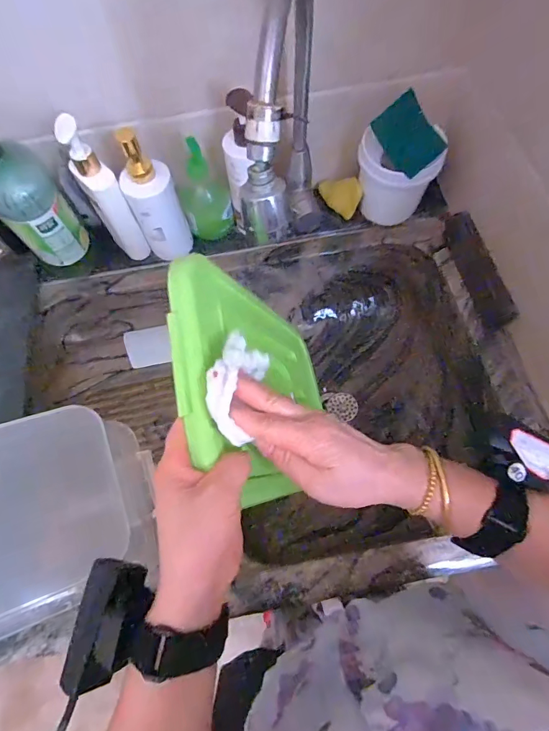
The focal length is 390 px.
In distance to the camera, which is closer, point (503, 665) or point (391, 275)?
point (503, 665)

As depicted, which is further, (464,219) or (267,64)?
(464,219)

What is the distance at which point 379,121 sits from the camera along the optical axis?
582 millimetres

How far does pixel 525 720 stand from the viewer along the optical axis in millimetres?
178

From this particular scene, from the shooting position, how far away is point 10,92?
77.4 centimetres

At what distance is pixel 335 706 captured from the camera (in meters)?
0.241

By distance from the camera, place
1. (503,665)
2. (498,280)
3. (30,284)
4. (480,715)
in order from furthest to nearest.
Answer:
(30,284) → (498,280) → (503,665) → (480,715)

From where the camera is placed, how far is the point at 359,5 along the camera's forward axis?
28.81 inches

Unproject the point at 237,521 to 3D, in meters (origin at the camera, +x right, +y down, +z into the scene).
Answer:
(-0.024, 0.103, 0.257)

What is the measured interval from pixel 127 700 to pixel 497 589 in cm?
29.7

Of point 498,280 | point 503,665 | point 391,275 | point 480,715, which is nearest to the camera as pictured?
point 480,715

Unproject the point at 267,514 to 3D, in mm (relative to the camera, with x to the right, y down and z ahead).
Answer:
(-9, 196, 514)

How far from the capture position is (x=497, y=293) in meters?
0.610

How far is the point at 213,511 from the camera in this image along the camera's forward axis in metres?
0.249

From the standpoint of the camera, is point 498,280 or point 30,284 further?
point 30,284

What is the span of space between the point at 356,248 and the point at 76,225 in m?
0.487

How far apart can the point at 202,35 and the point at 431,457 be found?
770 millimetres

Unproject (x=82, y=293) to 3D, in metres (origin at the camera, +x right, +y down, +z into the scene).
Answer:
(-0.349, -0.130, 0.708)

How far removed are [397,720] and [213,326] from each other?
0.941ft

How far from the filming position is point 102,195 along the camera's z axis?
0.572 metres

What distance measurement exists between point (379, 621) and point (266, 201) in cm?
38.2

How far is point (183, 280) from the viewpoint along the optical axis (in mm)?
319

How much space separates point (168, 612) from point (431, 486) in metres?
0.194
